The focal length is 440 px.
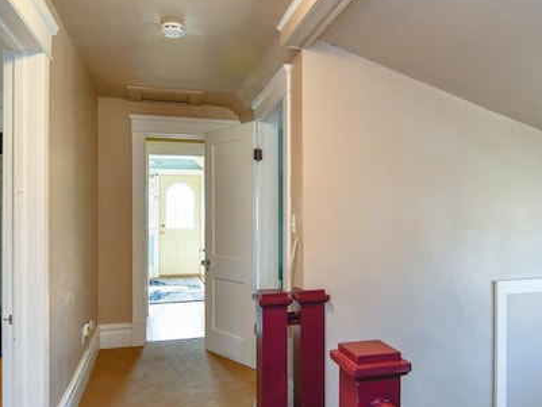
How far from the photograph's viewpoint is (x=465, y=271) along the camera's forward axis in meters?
2.76

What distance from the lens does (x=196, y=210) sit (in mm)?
9870

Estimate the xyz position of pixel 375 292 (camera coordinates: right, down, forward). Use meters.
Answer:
(0.62, 0.53, 2.56)

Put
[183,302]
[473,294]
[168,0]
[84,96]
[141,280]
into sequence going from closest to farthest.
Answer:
[168,0]
[473,294]
[84,96]
[141,280]
[183,302]

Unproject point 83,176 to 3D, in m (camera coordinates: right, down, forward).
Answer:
(-1.37, -0.19, 3.36)

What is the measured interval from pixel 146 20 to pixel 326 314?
1.90 metres

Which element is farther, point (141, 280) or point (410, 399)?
point (141, 280)

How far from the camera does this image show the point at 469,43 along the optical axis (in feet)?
7.03

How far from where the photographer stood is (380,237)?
2.58 metres

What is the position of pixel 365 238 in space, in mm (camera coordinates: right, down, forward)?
(556, 209, 2559)

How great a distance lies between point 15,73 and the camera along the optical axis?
6.76 ft

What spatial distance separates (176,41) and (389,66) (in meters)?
1.30

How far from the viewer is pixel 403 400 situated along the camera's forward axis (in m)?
2.57

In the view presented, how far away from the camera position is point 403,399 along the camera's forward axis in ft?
8.44

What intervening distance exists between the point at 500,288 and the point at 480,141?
0.97 meters

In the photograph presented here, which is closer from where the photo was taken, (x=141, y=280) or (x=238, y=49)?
(x=238, y=49)

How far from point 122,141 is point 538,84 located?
3.51 m

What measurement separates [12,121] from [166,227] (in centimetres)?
780

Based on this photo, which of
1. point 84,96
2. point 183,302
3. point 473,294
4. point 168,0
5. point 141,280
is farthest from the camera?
point 183,302

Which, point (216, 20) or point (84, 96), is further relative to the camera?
point (84, 96)

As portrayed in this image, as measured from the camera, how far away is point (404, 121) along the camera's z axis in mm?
2692

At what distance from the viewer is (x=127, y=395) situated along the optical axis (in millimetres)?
2984

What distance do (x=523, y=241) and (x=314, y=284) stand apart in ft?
5.06
